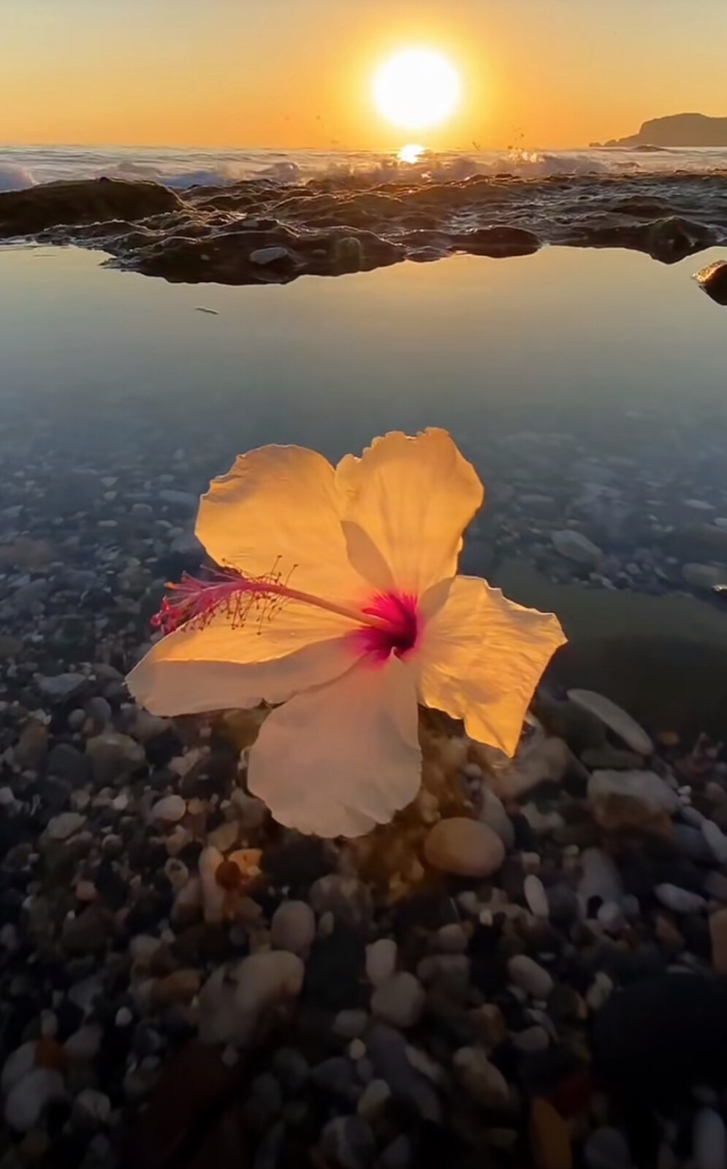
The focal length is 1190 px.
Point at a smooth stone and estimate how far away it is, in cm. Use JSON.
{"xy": [247, 995], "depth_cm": 29.0}
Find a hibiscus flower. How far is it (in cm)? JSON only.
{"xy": [345, 625], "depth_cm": 32.5}
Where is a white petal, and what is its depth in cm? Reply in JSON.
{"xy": [243, 660], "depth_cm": 31.6}
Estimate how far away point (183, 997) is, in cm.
29.0
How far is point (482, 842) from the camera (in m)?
0.320
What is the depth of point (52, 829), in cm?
33.4
